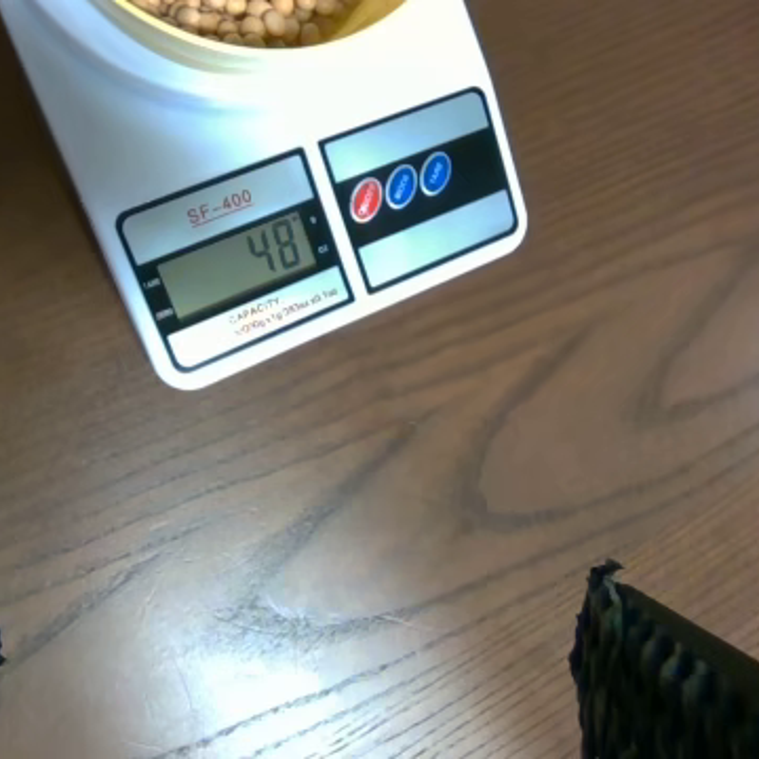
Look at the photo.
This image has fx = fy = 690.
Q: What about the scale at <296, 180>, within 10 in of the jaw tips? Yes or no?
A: yes
